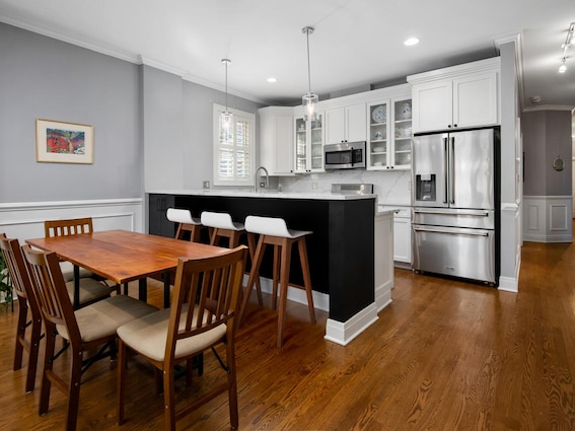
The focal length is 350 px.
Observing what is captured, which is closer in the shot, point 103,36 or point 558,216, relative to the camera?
point 103,36

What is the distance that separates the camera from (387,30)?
3.56 metres

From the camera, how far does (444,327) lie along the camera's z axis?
2.84 meters

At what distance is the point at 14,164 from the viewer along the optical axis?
10.6 feet

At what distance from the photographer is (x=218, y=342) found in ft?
5.28

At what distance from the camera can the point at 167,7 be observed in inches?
120

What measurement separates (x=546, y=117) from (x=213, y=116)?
6.54 m

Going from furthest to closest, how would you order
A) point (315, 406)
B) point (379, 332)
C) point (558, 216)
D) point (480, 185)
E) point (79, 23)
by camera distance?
point (558, 216) > point (480, 185) > point (79, 23) > point (379, 332) > point (315, 406)

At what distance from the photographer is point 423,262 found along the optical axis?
4.44 meters

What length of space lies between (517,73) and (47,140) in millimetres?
5526

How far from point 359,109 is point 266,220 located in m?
3.37

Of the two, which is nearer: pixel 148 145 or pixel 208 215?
pixel 208 215

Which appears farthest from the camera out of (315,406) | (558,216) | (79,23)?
(558,216)

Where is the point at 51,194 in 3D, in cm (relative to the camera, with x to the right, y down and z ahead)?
(-245, -22, 351)

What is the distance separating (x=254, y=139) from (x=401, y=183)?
253 centimetres

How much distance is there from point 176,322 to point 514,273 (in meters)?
3.77

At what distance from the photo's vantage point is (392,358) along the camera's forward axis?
2.31 m

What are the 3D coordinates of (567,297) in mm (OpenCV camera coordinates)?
(2822, 830, 3618)

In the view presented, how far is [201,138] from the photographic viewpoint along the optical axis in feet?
16.7

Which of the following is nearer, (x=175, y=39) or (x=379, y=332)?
(x=379, y=332)

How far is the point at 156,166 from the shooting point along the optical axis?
14.4 feet

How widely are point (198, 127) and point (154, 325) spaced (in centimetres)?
392

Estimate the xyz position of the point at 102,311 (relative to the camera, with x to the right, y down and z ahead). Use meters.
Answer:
(-0.98, 0.51, 1.80)
